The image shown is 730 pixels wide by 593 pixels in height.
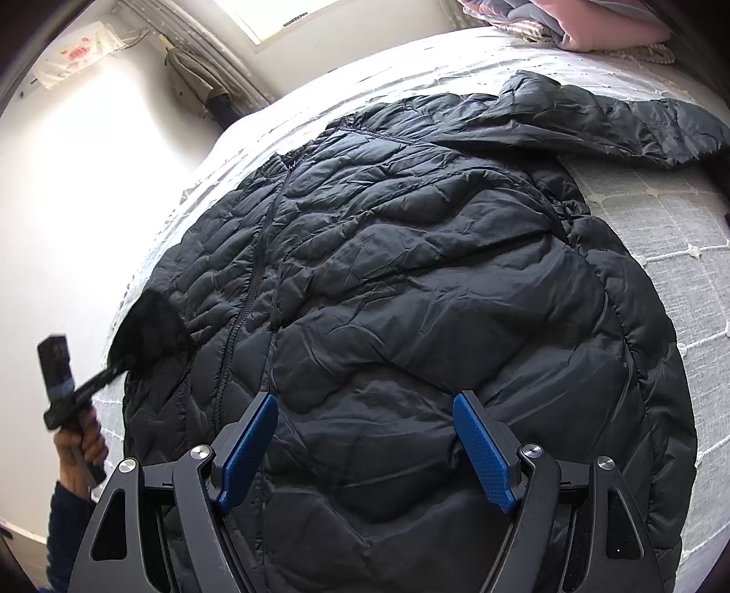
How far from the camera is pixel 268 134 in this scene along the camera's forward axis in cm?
65.6

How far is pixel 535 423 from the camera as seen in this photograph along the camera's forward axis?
3.58 inches

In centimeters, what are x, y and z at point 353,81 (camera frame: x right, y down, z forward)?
(-3.6, -68.5, 60.3)

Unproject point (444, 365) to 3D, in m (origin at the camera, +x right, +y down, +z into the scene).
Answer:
(0.036, 0.023, 0.125)

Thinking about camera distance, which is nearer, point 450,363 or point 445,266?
point 450,363

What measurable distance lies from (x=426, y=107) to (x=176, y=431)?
0.479 meters

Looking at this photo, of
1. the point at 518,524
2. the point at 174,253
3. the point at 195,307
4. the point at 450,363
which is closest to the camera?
the point at 518,524

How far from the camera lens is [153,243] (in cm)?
74.1

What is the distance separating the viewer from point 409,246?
0.572 feet

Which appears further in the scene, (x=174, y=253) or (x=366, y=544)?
(x=174, y=253)

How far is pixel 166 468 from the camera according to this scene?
60 mm

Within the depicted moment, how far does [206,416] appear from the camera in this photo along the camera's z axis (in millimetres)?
188

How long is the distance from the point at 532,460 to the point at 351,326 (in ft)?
0.381

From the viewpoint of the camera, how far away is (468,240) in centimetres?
15.6

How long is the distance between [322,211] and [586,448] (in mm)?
270

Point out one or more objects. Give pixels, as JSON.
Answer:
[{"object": "white wall", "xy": [68, 205]}, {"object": "white grid-stitched cover", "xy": [661, 227]}]

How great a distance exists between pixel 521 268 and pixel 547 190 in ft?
0.304

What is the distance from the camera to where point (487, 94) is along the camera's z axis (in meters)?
0.267
